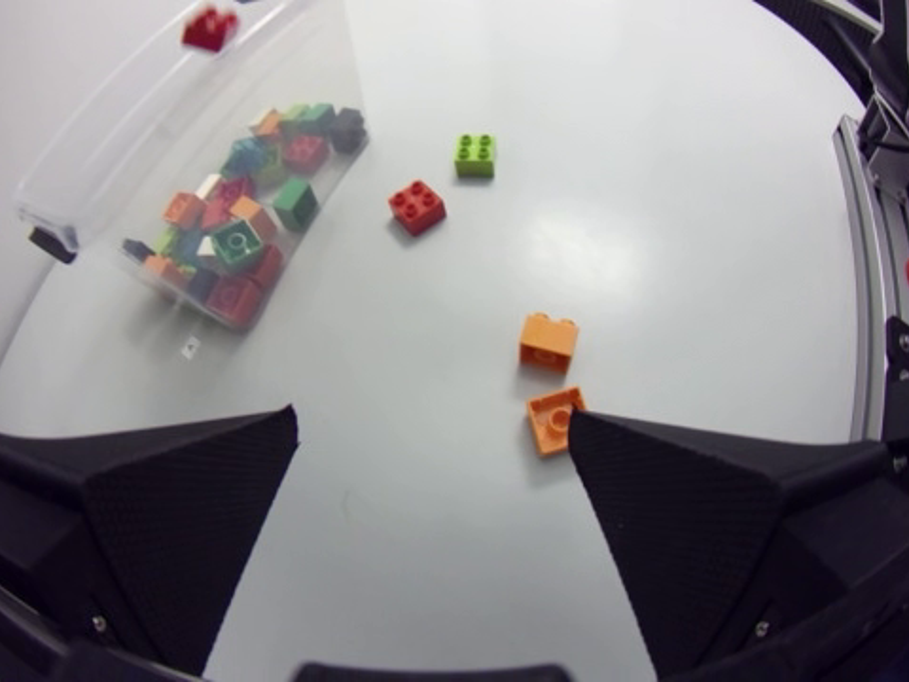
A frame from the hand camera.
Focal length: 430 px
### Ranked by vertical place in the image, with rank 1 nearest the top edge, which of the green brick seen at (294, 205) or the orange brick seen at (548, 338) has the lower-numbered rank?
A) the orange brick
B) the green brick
B) the green brick

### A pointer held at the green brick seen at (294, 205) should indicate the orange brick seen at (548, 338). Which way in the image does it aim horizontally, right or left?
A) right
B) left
A) right

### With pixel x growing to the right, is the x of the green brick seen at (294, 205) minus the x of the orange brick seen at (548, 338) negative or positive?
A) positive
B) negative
B) negative

